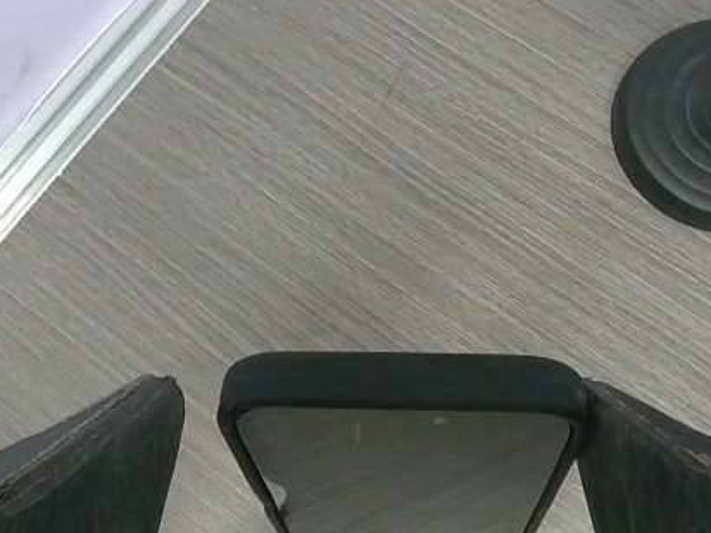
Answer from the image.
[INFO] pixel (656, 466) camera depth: 10.2 centimetres
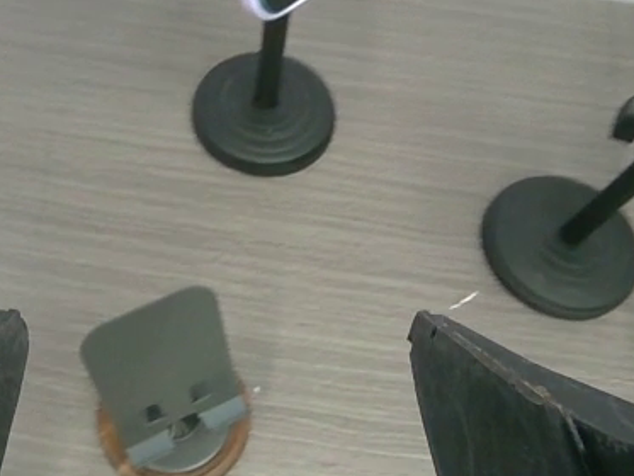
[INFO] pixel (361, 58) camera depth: 56.5 centimetres
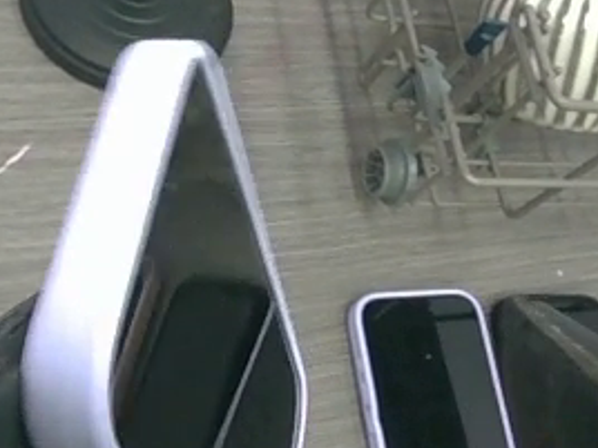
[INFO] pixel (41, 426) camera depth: 10.8 centimetres
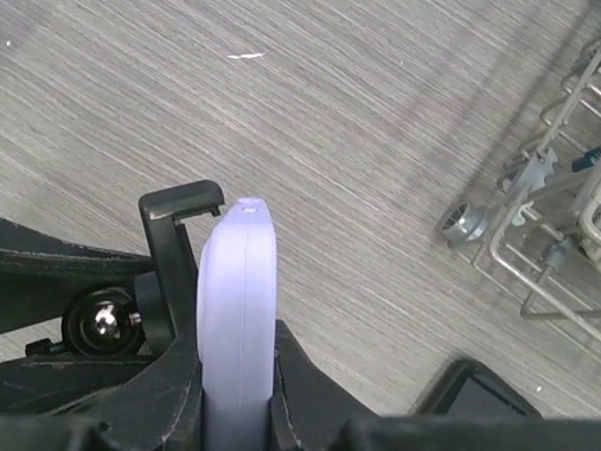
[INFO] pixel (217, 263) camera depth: 9.5 centimetres
